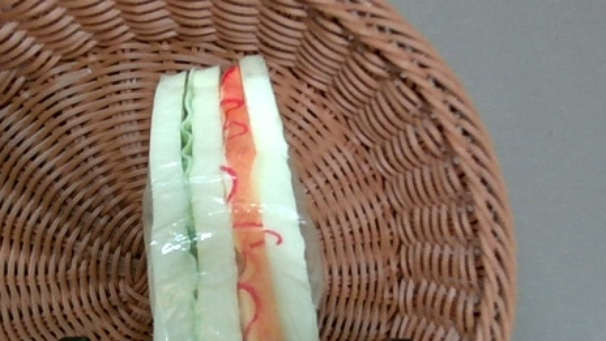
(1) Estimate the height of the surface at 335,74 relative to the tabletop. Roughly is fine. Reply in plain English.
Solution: Its height is 1 inch.
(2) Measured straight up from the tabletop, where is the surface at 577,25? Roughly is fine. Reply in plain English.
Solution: It's 0 inches up.
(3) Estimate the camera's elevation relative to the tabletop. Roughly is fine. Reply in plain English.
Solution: It's 10 inches up.
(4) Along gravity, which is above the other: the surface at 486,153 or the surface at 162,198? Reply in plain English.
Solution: It's the surface at 162,198.
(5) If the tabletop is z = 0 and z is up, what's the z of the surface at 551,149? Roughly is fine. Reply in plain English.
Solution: Its height is 0 inches.
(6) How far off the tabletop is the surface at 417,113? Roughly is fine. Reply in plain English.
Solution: Its height is 2 inches.
